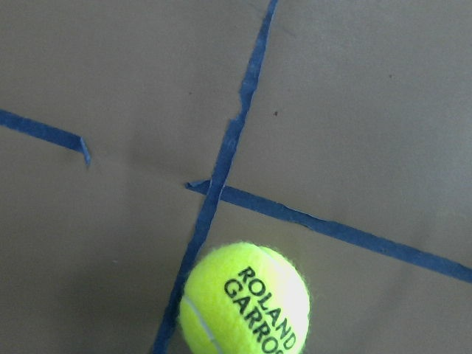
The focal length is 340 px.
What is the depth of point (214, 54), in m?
0.220
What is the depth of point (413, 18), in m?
0.217
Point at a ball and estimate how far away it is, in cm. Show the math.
Pixel: (245, 304)
Edges: (182, 298), (308, 298)
Size in the image = 308 - 182 = 126 px
Actual size ≈ 6.7 cm
Distance = focal length · actual size / size in the image = 340 · 6.7 / 126 = 18.1 cm
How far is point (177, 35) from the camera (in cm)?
22.0
